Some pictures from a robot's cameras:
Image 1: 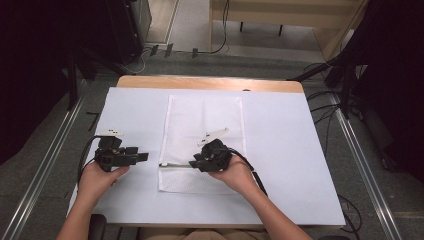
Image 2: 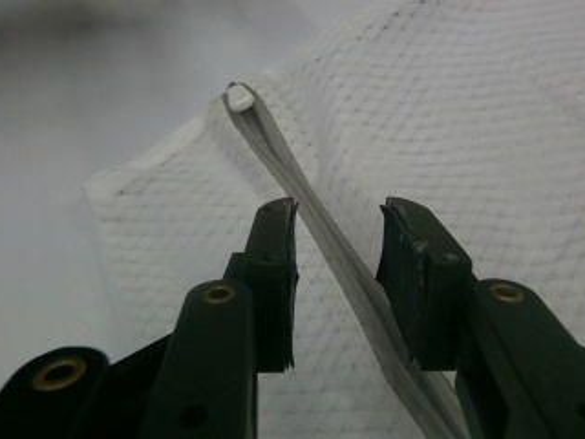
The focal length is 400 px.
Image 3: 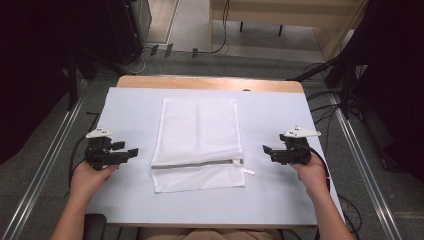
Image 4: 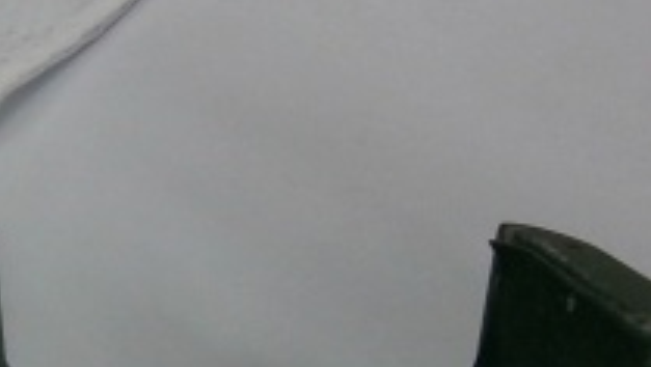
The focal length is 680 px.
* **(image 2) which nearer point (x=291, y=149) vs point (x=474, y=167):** Point (x=474, y=167)
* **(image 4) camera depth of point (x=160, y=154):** 17.1 cm
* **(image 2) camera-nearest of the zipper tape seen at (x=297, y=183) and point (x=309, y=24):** The zipper tape seen at (x=297, y=183)
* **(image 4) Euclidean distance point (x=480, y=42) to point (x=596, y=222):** 6.4 cm
